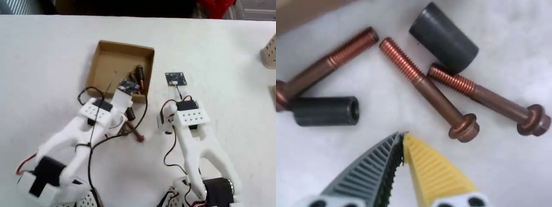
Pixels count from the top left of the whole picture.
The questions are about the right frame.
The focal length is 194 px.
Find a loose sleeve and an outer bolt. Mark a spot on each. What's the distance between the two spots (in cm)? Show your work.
Loose sleeve: pixel (444, 36), depth ≈ 10.4 cm
Outer bolt: pixel (491, 99), depth ≈ 11.8 cm
Difference in the image plane ≈ 4.5 cm
Depth difference = 11.8 - 10.4 = 1.4 cm
Straight-line distance = √(difference in the image plane² + depth difference²) = √(4.5² + 1.4²) = 4.7 cm
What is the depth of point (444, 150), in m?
0.141
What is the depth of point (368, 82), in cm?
12.8
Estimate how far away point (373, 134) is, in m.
0.140
